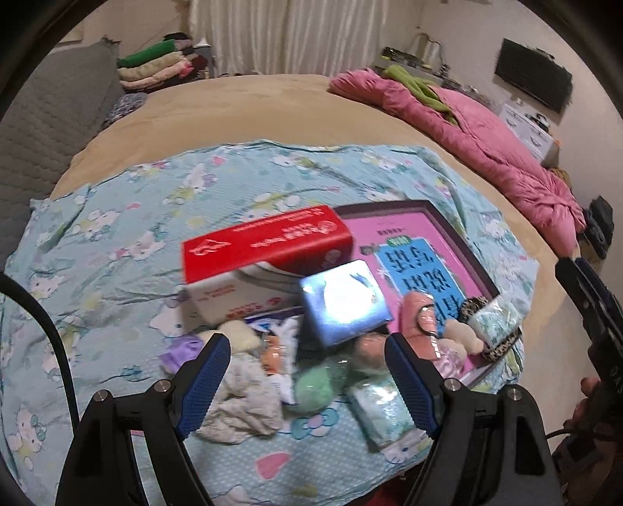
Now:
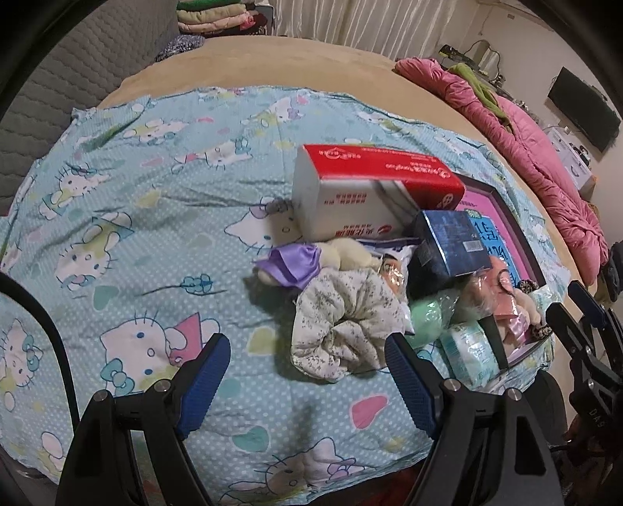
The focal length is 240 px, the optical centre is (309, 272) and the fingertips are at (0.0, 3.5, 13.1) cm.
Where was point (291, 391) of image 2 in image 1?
[204, 450]
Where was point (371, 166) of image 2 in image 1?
[236, 252]
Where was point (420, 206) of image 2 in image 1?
[301, 273]
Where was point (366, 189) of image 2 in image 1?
[229, 280]
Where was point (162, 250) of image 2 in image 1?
[108, 345]
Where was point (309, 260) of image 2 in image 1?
[194, 353]
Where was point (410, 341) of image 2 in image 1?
[297, 408]
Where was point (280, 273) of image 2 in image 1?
[175, 366]
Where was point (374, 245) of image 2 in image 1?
[269, 316]
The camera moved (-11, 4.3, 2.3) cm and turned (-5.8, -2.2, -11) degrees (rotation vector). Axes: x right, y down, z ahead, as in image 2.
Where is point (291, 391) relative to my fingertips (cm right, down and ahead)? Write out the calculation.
Match in image 1: (204, 450)
Lens distortion: too large to triangulate
Depth by eye ≈ 16.7 cm
Right of the camera ≈ -1.4 cm
Down from the camera ≈ 9.2 cm
Offset = (right, down, depth) - fingertips = (-1.4, 9.2, 16.7) - (0.0, 3.5, 13.1) = (-1.4, 5.7, 3.6) cm
Between the fingers? no
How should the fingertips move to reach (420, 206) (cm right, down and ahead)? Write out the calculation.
Match in image 1: (301, 273)
Lens distortion: too large to triangulate
Depth by eye ≈ 21.8 cm
Right of the camera ≈ 11.3 cm
Down from the camera ≈ -6.7 cm
Offset = (right, down, depth) - fingertips = (11.3, -6.7, 21.8) - (0.0, 3.5, 13.1) = (11.3, -10.2, 8.7) cm
Between the fingers? no
